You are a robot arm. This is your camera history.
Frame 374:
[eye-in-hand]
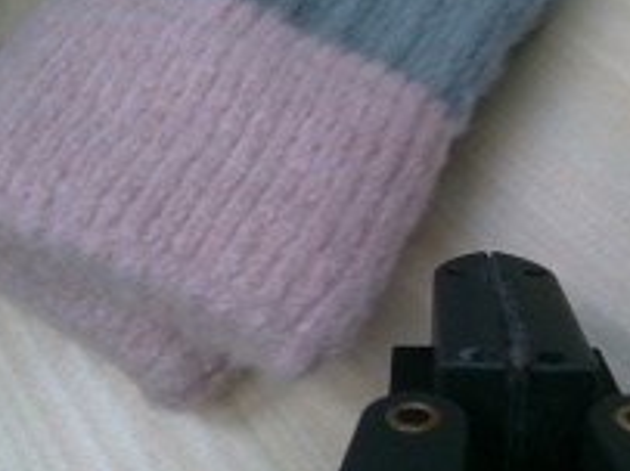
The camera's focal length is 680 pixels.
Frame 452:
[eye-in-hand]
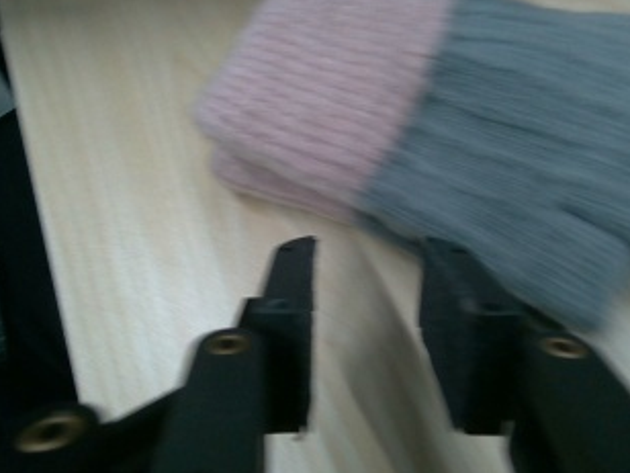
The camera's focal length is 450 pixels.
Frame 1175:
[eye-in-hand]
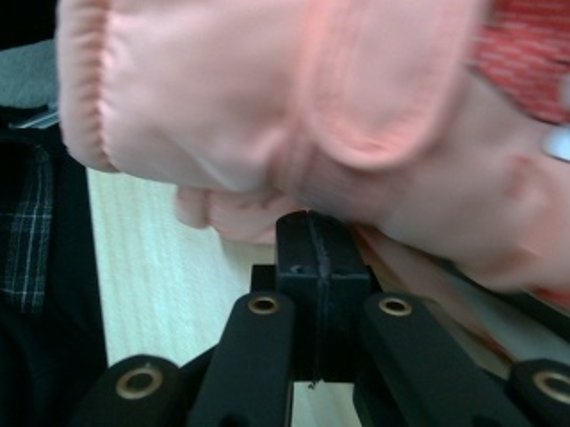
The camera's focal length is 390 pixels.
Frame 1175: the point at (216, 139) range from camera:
8 cm
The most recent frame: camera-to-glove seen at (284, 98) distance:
7 cm
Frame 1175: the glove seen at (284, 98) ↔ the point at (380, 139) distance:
2 cm
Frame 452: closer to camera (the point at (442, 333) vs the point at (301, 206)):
the point at (442, 333)
